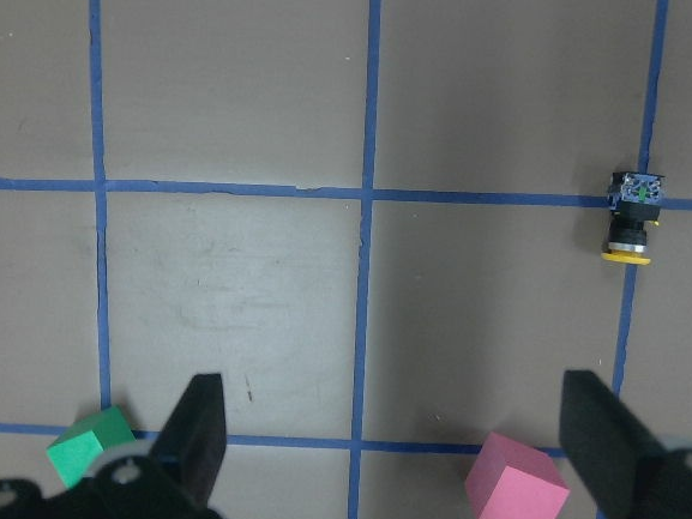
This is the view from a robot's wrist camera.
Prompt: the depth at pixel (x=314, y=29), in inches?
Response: 18.4 inches

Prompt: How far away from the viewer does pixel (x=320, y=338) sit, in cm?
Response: 51.7 centimeters

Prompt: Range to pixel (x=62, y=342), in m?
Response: 0.525 meters

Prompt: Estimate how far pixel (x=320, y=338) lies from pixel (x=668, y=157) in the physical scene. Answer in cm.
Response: 34.4 centimeters

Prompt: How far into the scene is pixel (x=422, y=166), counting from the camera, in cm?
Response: 48.6 centimeters

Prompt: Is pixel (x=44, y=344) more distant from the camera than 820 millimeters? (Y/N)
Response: N

